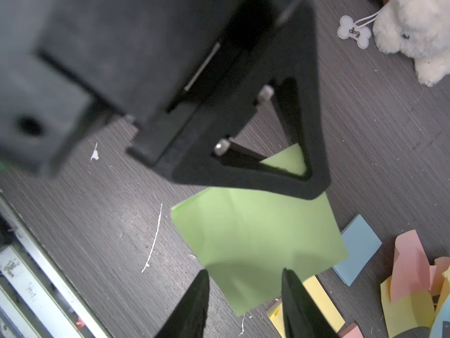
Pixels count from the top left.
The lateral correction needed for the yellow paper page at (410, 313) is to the right.
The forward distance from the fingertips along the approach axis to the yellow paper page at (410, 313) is 3.6 in.
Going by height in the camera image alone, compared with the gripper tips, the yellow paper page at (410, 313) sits lower.
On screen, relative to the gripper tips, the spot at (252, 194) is higher.
